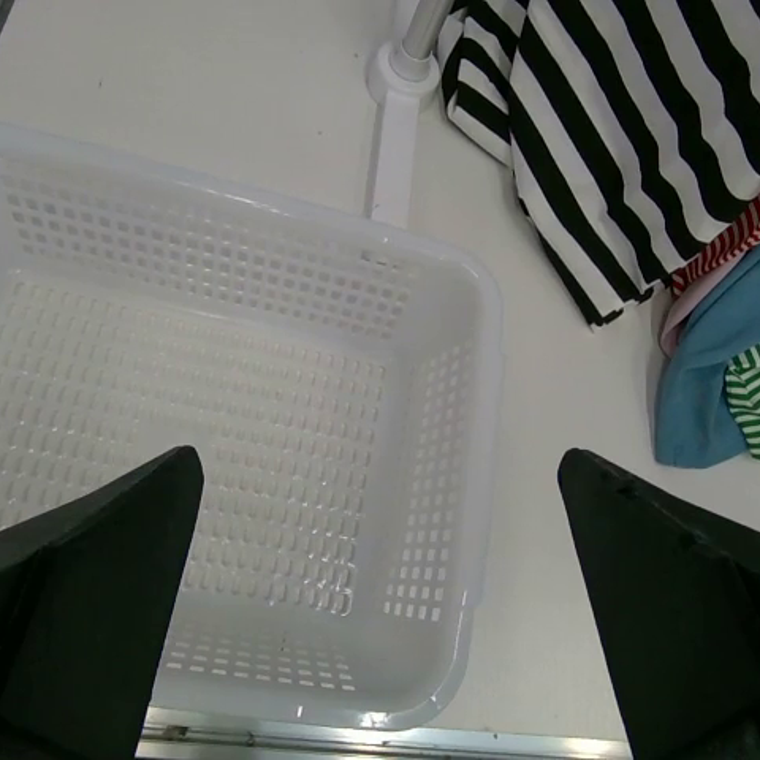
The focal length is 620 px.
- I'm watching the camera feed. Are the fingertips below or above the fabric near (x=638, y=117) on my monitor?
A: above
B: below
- B: below
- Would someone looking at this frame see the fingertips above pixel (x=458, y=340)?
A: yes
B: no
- B: no
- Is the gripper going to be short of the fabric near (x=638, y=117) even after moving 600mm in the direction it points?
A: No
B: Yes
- A: No
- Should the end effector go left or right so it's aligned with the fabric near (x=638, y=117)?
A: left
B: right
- B: right
